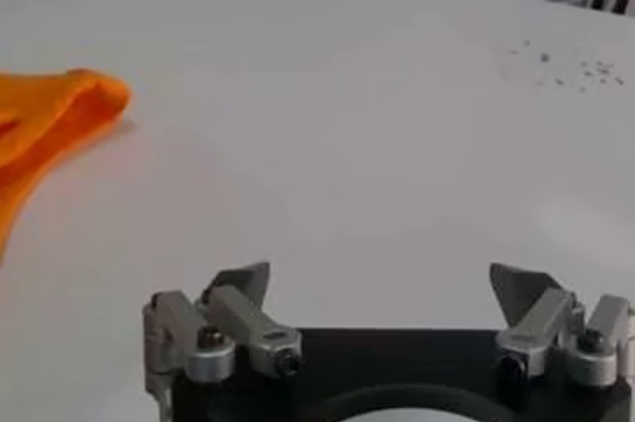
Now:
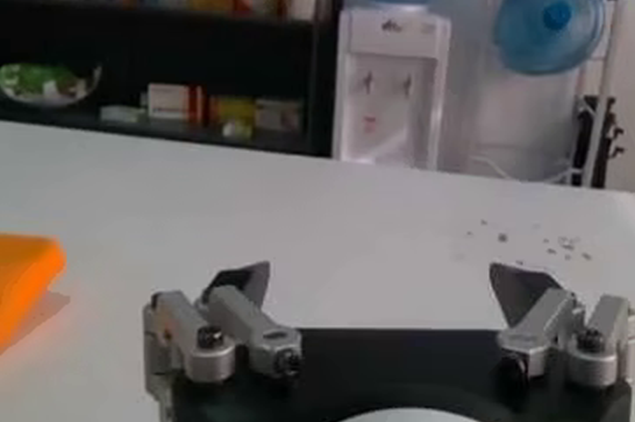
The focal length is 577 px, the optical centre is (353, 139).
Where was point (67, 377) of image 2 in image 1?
[178, 153]
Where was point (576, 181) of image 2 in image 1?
[597, 4]
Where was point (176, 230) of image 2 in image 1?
[242, 31]
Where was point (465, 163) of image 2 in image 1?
out of view
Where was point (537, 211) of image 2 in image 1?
[576, 35]
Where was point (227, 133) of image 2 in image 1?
out of view
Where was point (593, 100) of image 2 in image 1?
out of view
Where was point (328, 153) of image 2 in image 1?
out of view
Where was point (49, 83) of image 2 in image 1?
out of view
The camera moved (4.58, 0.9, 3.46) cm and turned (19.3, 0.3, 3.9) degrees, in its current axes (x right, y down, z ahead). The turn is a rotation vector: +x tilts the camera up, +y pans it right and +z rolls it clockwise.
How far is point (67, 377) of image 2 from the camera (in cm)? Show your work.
Same point in image 1: (178, 153)
Lens distortion: small
Corrected for the turn = (178, 153) rotated by (-19.3, -0.3, -3.9) degrees = (170, 370)
Disparity in x = 170 − 67 = 103 px
Pixels from centre = 170 − 353 = -183 px
Depth = (focal length × move right − pixels from centre × move ahead) ÷ disparity = (577 × 4.58 − (-183) × 3.46) ÷ 103 = (2642.66 − (-633.18)) ÷ 103 = 3275.84 ÷ 103 = 31.8 cm
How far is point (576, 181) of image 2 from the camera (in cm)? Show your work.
Same point in image 1: (597, 4)
Lens distortion: small
Corrected for the turn = (597, 4) rotated by (-19.3, -0.3, -3.9) degrees = (584, 185)
Disparity in x = 584 − 576 = 8 px, too small to triangulate
Depth by eye ≈ 169.0 cm
